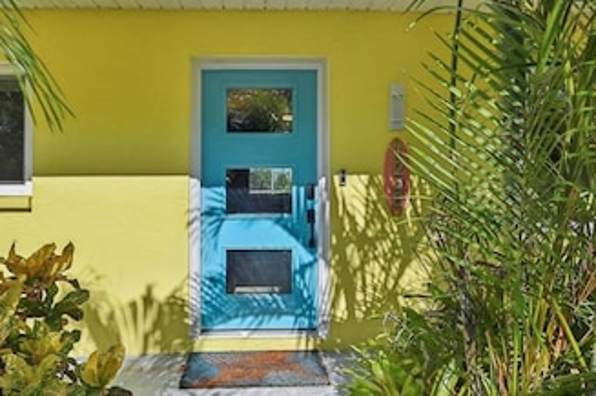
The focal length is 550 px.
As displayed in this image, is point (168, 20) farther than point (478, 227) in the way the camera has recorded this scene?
Yes

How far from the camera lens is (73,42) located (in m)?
4.31

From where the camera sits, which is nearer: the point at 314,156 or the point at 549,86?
the point at 549,86

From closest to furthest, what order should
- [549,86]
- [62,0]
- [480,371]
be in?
1. [549,86]
2. [480,371]
3. [62,0]

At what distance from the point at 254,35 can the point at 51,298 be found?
2833 mm

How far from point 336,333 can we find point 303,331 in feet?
0.89

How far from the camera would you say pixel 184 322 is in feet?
14.7

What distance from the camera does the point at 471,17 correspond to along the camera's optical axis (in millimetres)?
1970

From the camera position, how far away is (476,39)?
196 centimetres

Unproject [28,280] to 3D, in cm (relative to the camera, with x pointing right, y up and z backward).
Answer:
(-114, -35, -228)

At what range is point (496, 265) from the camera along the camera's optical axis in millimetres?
2059

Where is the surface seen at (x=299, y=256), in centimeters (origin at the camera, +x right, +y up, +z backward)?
(0, -48, -468)

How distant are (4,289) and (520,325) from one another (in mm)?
1925

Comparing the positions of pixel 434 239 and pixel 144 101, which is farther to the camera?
pixel 144 101

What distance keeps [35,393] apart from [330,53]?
3498mm

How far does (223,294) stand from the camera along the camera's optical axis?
4618 millimetres

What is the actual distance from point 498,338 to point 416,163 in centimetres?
70

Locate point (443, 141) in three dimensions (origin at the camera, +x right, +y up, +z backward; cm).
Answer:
(52, 21, -204)

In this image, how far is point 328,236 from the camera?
15.1ft

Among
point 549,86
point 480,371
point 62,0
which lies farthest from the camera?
point 62,0

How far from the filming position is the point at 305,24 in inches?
176

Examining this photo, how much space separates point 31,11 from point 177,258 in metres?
2.28

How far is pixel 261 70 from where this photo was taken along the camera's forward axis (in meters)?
4.57
